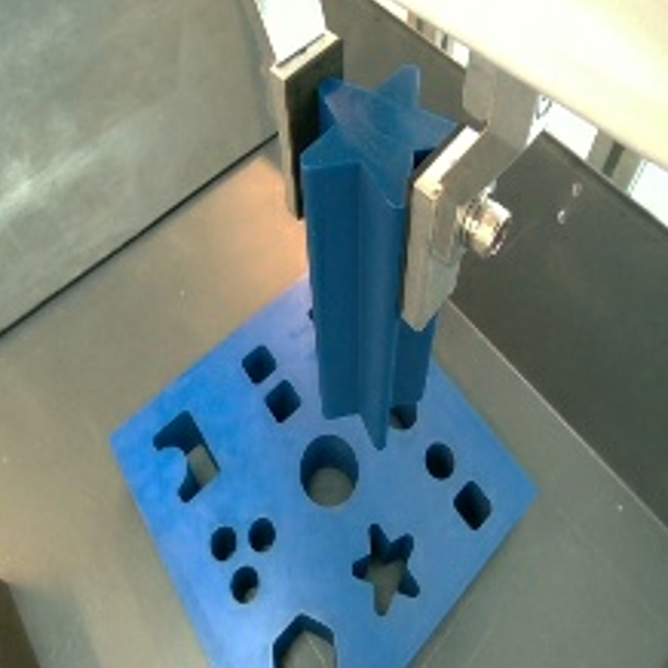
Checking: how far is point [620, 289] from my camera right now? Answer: 13.0 inches
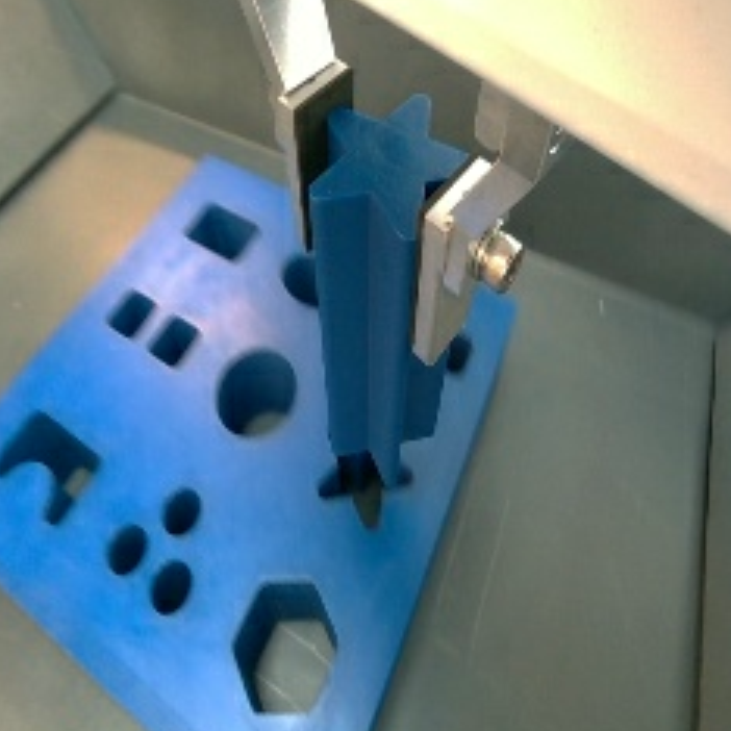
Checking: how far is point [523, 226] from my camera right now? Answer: 14.2 inches
